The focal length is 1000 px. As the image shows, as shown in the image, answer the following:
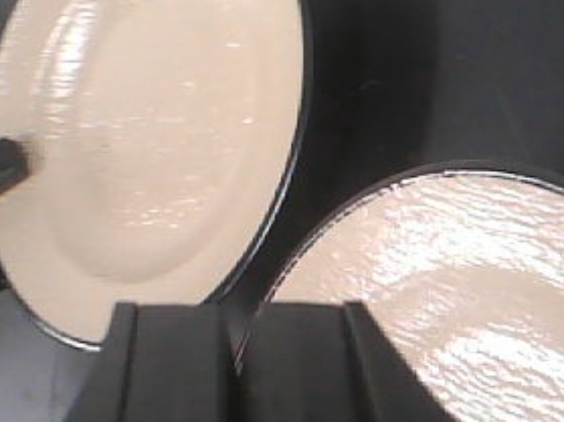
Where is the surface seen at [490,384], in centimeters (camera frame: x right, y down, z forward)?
(5.8, 4.8, 29.2)

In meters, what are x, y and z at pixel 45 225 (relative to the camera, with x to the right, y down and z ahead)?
(-0.114, 0.007, 0.483)

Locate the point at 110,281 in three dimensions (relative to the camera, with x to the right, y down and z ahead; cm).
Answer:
(-7.5, 3.1, 44.0)

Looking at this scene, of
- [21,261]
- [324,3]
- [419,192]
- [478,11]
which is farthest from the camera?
[21,261]

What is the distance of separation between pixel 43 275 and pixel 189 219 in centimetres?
8.8

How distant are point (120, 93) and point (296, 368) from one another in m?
0.389

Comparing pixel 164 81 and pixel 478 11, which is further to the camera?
pixel 164 81

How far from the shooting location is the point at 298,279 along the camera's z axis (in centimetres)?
34.6

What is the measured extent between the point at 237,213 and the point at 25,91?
0.180 meters

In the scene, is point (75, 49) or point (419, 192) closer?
point (419, 192)

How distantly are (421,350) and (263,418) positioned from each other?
220 millimetres

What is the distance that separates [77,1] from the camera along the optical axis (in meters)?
0.501

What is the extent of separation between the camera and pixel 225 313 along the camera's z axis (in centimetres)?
43.1

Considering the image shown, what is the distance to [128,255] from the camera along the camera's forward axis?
1.454 ft

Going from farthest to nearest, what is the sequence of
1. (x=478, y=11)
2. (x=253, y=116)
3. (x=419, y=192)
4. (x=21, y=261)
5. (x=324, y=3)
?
(x=21, y=261) → (x=324, y=3) → (x=253, y=116) → (x=478, y=11) → (x=419, y=192)

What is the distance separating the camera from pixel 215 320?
10.8cm

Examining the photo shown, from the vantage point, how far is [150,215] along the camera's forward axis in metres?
0.443

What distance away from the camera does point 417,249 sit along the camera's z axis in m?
0.308

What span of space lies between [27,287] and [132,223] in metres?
0.061

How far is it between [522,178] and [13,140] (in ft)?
1.003

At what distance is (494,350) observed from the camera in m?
0.288

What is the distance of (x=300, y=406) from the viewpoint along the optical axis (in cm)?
9.7

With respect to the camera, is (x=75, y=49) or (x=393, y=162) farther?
(x=75, y=49)
